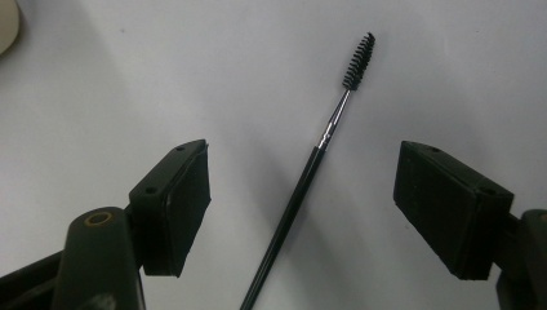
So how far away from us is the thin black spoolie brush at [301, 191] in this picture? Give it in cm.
From where the picture was taken, the thin black spoolie brush at [301, 191] is about 14 cm away.
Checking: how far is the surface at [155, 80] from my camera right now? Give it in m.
From where the picture was taken, the surface at [155, 80] is about 0.14 m away.
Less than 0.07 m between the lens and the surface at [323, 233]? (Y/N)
N
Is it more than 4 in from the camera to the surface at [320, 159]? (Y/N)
Y
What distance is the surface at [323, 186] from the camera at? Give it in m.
Seen from the camera, the surface at [323, 186] lies at a depth of 0.14 m.
